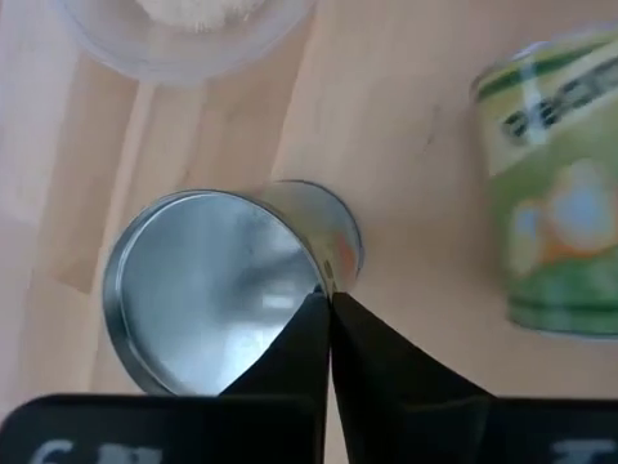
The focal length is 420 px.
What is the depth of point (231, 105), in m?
0.233
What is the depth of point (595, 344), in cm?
19.1
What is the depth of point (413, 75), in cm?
20.6
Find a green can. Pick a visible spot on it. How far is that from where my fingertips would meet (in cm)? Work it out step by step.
Where the fingertips would meet: pixel (325, 309), depth ≈ 11.0 cm
Green can: pixel (587, 101), depth ≈ 13.2 cm
Forward = object depth - fingertip depth = 13.2 - 11.0 = 2.2 cm
Right of the fingertips ≈ 8.6 cm
Down from the fingertips ≈ -6.2 cm
Total distance = √(forward² + right² + down²) = √(2.2² + 8.6² + (-6.2)²) = 10.8 cm
